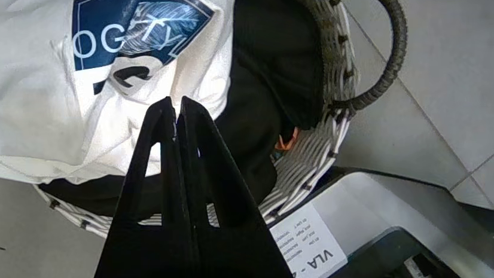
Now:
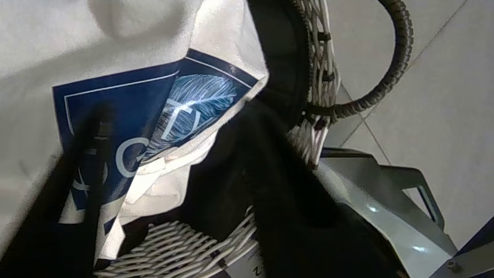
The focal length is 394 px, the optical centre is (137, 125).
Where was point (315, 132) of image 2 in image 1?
[336, 124]
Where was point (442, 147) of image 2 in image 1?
out of view
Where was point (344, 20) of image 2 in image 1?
[438, 62]
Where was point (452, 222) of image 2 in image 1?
out of view
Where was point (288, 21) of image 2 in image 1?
[308, 25]
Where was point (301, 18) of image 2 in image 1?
[320, 22]
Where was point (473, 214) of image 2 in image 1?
out of view
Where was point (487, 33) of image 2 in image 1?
out of view
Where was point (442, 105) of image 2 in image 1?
out of view
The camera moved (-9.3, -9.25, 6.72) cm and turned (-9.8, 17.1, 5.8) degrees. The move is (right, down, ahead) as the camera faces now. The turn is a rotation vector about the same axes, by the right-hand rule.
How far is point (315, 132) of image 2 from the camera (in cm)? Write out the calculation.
In image 1: (336, 124)
Lens distortion: small
Without the rotation = (336, 124) rotated by (9.8, -17.1, -5.8) degrees = (202, 46)
Shift in x = 202 − 315 = -113 px
Pixels from centre = 202 − 137 = 65 px
Depth = (focal length × move right − pixels from centre × move ahead) / shift = (394 × (-9.3) − 65 × 6.72) / (-113) = (-3664.2 − 436.8) / (-113) = -4101 / (-113) = 36.3 cm
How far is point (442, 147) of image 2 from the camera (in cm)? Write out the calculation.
In image 1: out of view, so can't triangulate
Depth ≈ 95.5 cm
